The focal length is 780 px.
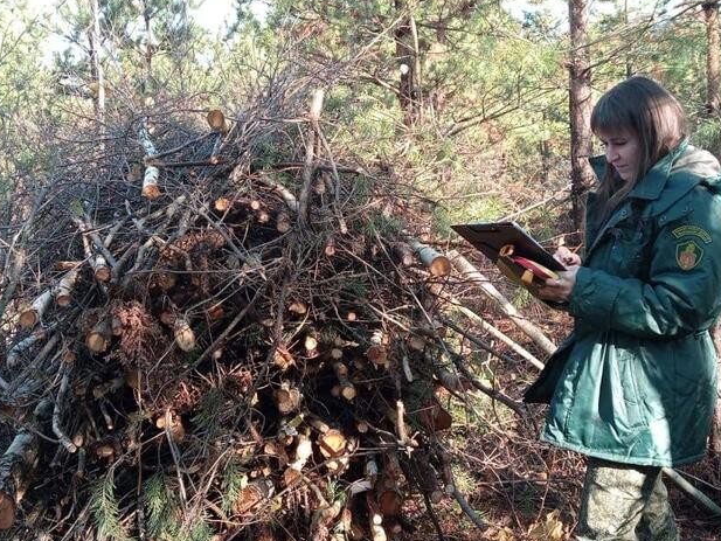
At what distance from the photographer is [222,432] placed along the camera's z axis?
11.0ft

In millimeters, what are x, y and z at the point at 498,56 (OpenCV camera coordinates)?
(988, -1533, 5540)

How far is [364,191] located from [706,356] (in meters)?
1.72

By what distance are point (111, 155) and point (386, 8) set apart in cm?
343

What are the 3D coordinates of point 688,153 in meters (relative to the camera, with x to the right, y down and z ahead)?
(1.02, -0.36, 2.41)

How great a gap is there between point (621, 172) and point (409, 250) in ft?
3.97

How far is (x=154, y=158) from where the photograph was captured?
3730 millimetres

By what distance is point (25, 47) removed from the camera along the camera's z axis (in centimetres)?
981

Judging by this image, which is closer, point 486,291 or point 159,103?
point 486,291

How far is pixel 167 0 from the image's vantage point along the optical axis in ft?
35.9

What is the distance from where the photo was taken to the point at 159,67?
660cm

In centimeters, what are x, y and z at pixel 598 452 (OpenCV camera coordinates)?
(73, 56, 238)

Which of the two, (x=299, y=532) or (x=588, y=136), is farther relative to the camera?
(x=588, y=136)

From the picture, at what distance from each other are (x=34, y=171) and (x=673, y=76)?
19.6ft

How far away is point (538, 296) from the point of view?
8.31 ft

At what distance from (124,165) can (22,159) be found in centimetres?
114

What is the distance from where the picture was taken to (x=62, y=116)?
669cm

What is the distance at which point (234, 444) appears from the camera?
3.35 meters

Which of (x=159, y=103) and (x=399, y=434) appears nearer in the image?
(x=399, y=434)

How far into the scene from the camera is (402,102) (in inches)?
287

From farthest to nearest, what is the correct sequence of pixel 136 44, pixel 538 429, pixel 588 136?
pixel 136 44 → pixel 588 136 → pixel 538 429

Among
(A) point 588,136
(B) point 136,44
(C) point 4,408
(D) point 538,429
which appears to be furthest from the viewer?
(B) point 136,44

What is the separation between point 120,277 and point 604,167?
1983mm
